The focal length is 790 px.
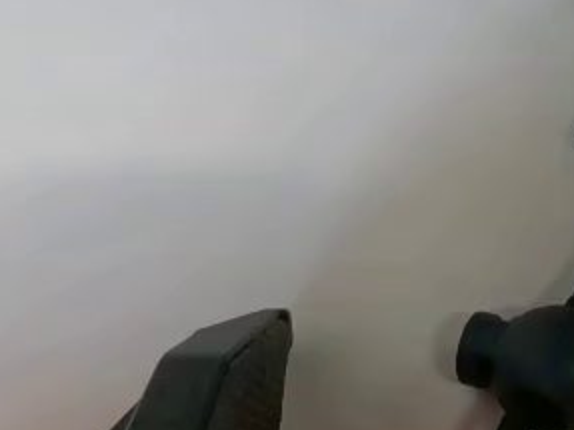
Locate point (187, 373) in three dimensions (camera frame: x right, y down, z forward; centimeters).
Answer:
(-0.9, 1.5, 7.6)

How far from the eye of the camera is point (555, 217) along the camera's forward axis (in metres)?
0.116

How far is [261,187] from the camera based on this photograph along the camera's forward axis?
0.123m

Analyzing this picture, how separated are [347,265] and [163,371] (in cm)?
4.5

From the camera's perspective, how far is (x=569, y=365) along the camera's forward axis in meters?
0.093

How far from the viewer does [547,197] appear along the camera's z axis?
0.387 ft

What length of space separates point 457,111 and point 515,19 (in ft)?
0.070

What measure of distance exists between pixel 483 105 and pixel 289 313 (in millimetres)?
47

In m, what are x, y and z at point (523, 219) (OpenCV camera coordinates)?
(0.036, 0.000, 0.117)

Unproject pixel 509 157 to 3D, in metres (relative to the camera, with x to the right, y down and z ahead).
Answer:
(0.035, -0.009, 0.122)

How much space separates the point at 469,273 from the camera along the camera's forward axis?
114 mm

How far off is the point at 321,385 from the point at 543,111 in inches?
2.23

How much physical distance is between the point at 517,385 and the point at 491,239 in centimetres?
2.7

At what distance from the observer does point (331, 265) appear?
0.117 meters

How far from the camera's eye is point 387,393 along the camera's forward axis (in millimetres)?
107

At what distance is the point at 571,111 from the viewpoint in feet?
0.408

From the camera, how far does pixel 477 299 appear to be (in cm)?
11.2
